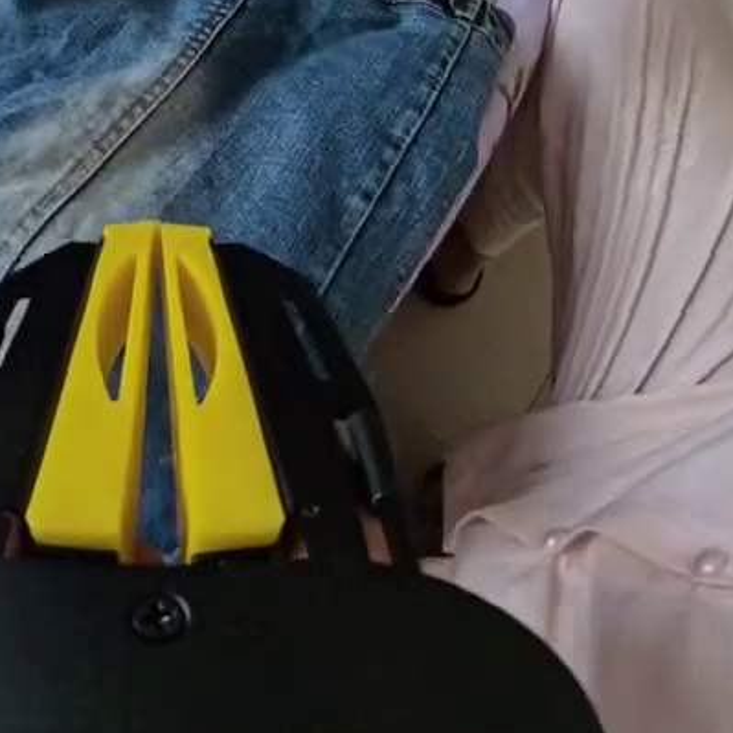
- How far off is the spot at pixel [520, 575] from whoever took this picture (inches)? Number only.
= 12.2
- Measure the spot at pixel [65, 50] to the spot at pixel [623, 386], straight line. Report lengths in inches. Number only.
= 15.0
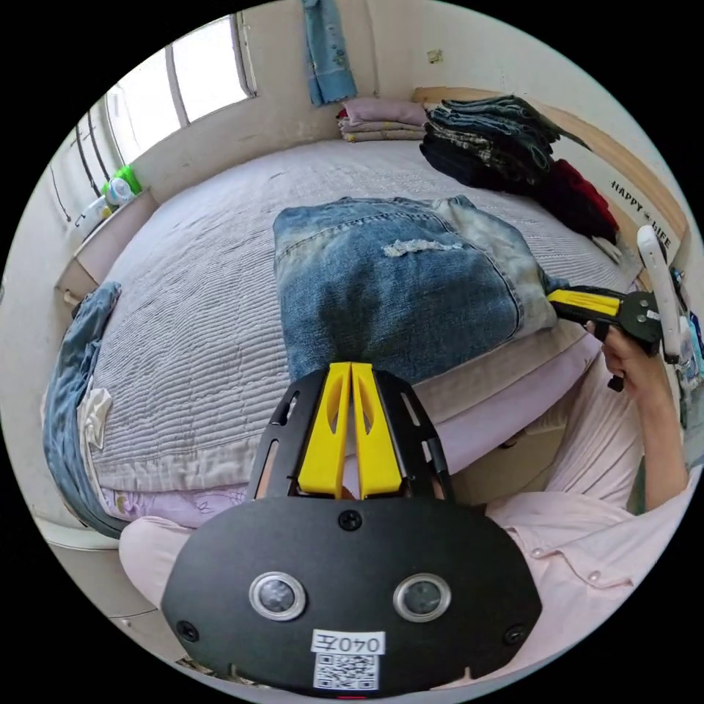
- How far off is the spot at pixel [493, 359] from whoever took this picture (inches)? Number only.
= 7.9
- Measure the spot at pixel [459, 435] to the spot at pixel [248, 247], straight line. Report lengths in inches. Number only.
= 17.7
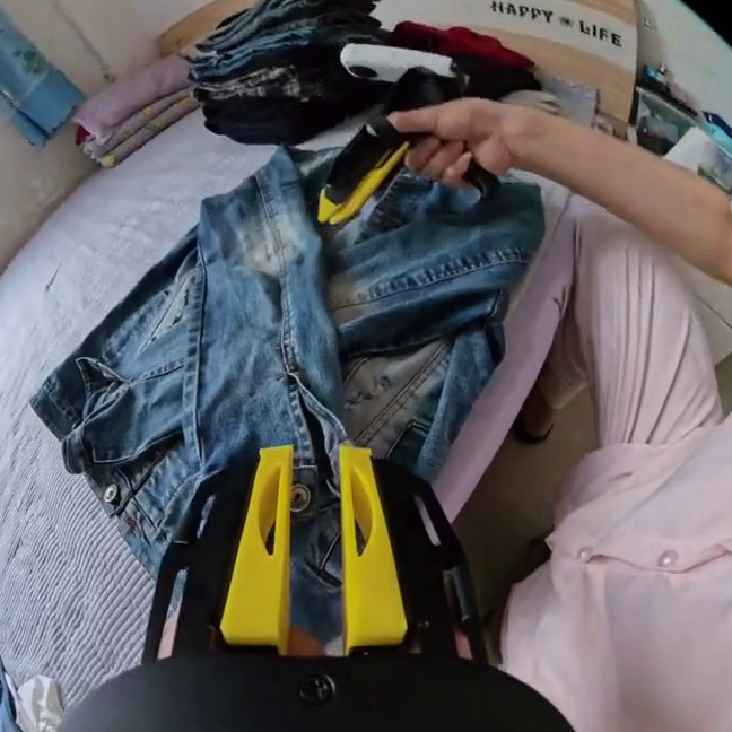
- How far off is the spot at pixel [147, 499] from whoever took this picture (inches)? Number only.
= 9.5
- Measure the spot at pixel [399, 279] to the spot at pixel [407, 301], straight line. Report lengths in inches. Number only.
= 1.2
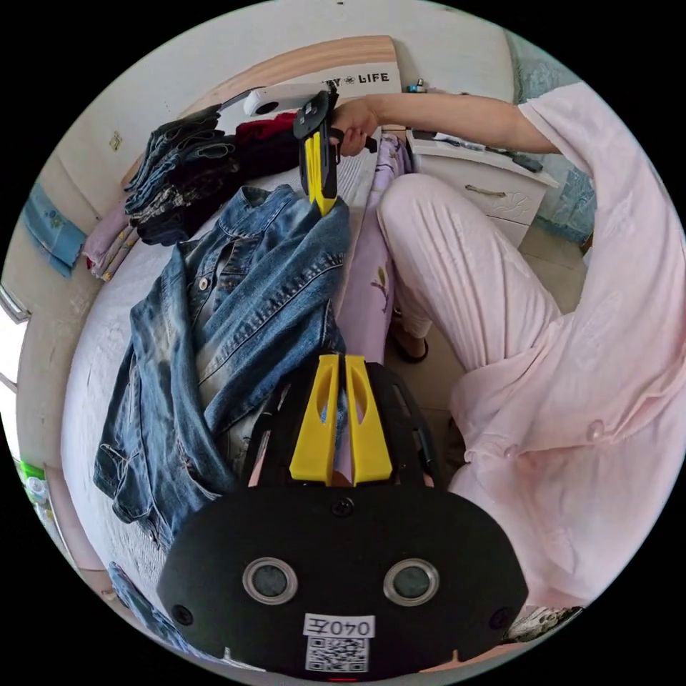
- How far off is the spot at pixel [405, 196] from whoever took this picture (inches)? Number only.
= 9.0
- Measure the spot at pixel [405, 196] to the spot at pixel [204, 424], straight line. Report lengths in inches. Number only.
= 14.6
